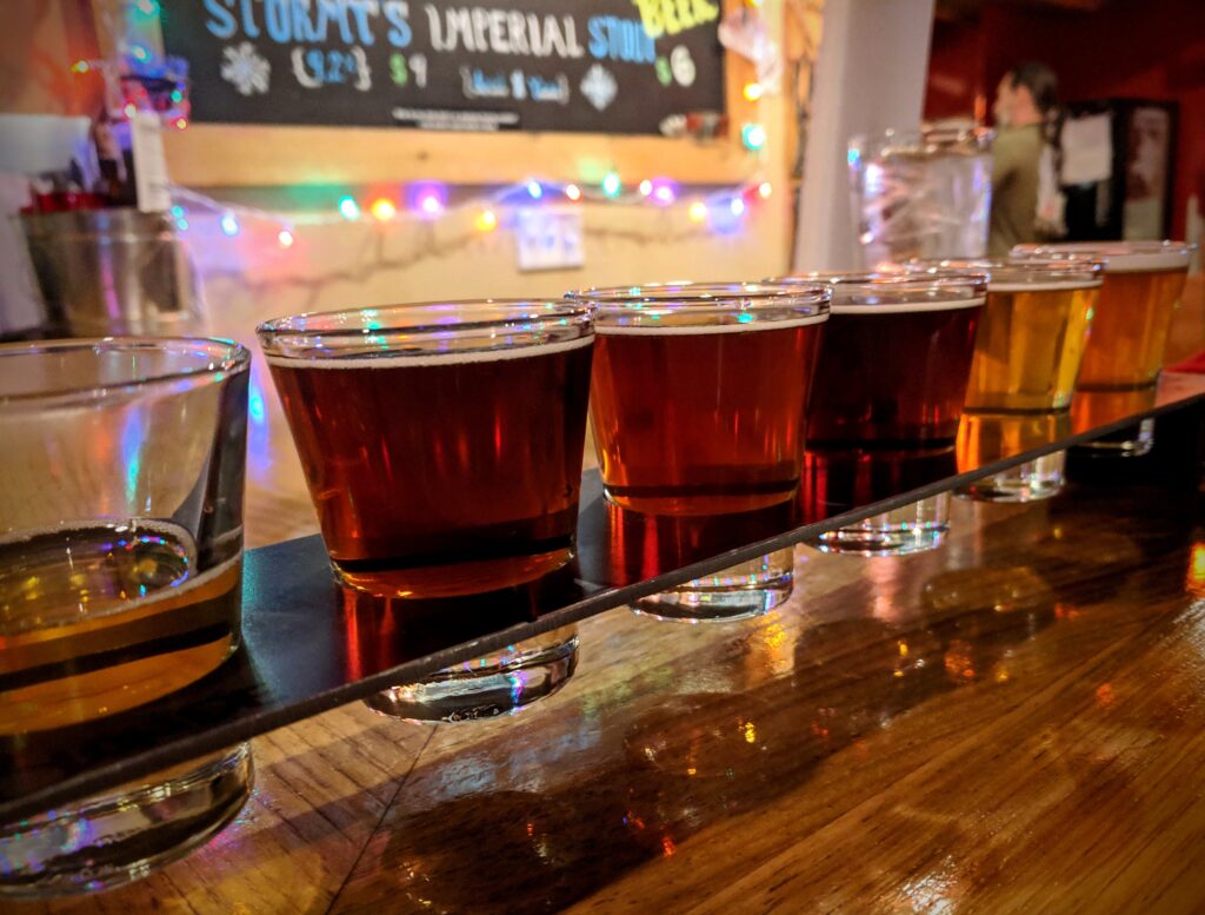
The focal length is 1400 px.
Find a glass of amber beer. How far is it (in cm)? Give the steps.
Pixel: (705, 416)
Edge pixels: (698, 284), (714, 618)
Span in the image = sqrt((714 - 698)**2 + (618 - 284)**2) = 334 px
True span ~ 9.6 cm
Distance from the camera = focal length * true span / span in the image = 1400 * 9.6 / 334 = 40.2 cm
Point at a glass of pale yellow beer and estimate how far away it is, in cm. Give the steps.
Pixel: (1023, 370)
Edge pixels: (1002, 501), (1043, 259)
Span in the image = sqrt((1043 - 1002)**2 + (501 - 259)**2) = 245 px
True span ~ 8.3 cm
Distance from the camera = focal length * true span / span in the image = 1400 * 8.3 / 245 = 47.4 cm
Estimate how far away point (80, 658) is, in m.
0.328
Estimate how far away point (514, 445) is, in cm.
36.5
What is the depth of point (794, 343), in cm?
39.8
